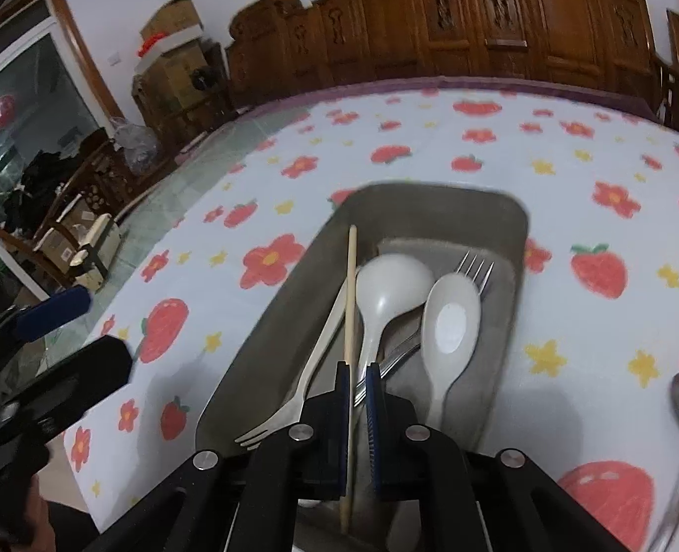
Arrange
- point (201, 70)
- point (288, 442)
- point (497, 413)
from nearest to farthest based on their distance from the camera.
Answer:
point (288, 442), point (497, 413), point (201, 70)

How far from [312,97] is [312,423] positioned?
1.480 meters

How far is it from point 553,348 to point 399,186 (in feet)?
0.484

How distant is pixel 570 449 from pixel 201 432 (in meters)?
0.195

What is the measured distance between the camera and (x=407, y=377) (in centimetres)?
16.8

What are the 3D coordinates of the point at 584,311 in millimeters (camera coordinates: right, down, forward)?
(159, 20, 152)

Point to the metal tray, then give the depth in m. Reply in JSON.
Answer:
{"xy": [506, 221], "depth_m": 0.173}

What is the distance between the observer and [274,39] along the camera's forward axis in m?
1.240

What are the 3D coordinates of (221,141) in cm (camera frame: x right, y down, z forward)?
(-32.4, -37.2, 74.0)

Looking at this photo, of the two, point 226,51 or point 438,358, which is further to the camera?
point 226,51

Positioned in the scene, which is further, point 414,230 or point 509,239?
point 414,230

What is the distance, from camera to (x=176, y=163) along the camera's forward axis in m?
1.560

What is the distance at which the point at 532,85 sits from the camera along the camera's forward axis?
28.97 inches

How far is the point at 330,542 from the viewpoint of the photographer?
10.8cm

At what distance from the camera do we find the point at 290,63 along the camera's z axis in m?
1.299

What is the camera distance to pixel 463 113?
0.397 m

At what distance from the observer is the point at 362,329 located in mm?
191

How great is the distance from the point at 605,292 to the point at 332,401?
199 mm
